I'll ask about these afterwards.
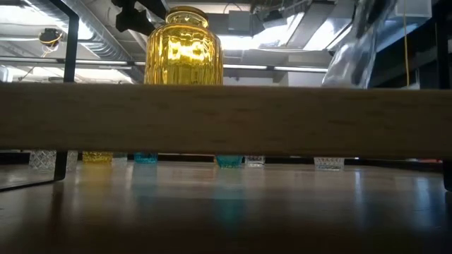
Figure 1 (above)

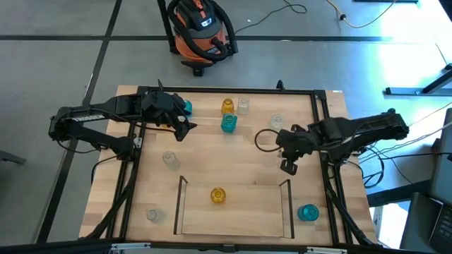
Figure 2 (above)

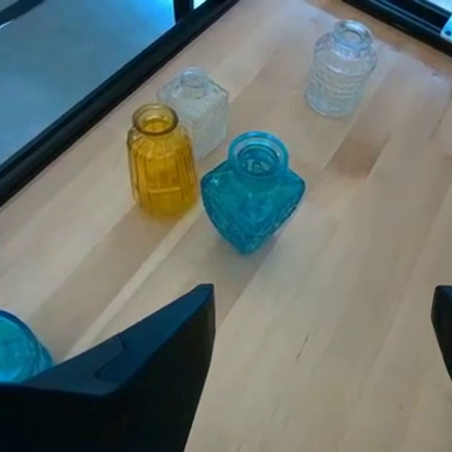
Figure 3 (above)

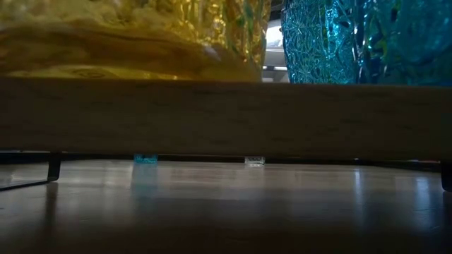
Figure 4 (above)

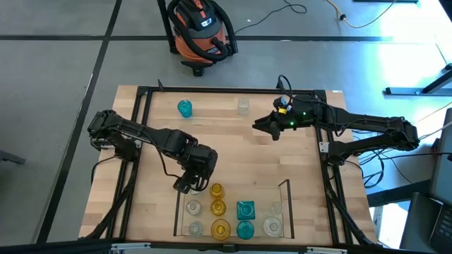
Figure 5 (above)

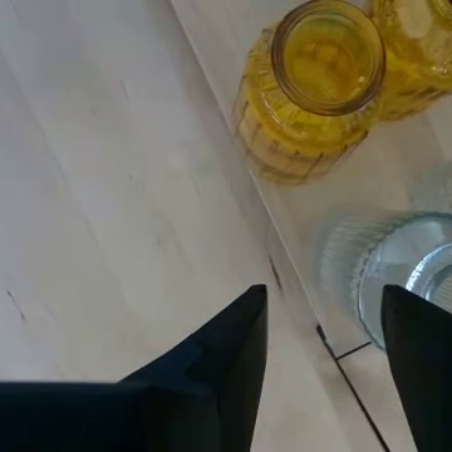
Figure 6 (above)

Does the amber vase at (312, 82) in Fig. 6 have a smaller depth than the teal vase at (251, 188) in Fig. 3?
yes
